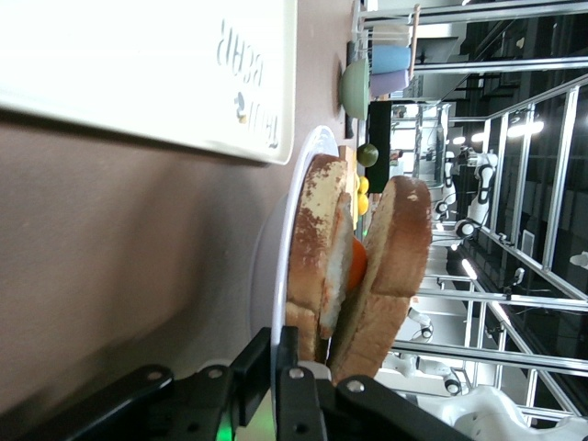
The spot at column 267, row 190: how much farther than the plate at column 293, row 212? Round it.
About 6 in
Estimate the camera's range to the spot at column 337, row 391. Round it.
About 4 in
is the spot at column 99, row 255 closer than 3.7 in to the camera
No
